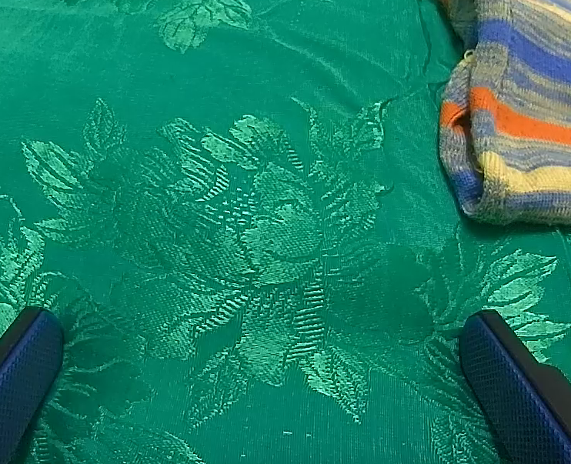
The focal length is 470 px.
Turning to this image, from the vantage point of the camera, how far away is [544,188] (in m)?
0.123

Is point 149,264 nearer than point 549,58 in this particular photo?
Yes

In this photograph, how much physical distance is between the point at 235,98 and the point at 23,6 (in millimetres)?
111

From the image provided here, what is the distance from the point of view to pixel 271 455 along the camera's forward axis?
8.5cm

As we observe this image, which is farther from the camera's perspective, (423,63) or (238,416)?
(423,63)

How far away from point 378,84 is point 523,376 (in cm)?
10.6

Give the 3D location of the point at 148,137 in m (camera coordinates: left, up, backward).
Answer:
(0.038, 0.026, -0.125)

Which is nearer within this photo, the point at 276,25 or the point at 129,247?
the point at 129,247

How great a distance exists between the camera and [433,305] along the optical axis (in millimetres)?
108

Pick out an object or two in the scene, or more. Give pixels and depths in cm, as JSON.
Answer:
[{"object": "green bedspread", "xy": [190, 100], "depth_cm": 13.5}]

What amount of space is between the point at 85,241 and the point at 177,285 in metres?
0.025

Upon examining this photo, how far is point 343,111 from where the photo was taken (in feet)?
0.461

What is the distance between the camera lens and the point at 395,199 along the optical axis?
0.407ft

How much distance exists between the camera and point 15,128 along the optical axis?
12.1 cm

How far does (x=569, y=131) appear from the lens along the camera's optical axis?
143 mm

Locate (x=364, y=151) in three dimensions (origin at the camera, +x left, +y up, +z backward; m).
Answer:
(-0.023, 0.023, -0.132)

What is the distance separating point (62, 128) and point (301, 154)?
6.8 cm

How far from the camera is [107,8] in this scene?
162mm
